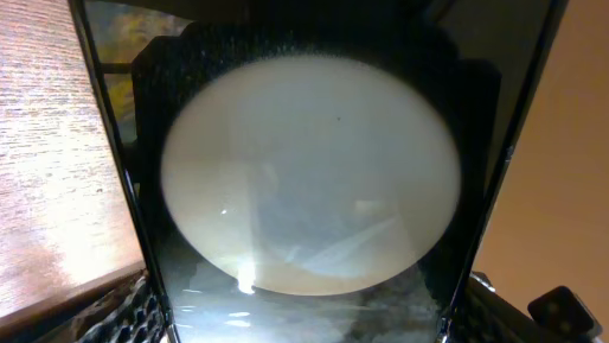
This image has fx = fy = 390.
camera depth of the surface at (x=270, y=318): 3.8 in
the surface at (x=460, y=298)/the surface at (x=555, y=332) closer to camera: the surface at (x=460, y=298)
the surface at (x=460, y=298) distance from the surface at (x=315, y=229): 1.5 in
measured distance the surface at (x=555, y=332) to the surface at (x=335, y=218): 14.4 in
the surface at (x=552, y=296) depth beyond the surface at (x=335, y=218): 10.8 in
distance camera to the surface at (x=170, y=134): 2.8 in
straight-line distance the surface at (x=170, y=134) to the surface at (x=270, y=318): 2.1 in
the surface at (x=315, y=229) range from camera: 3.2 in
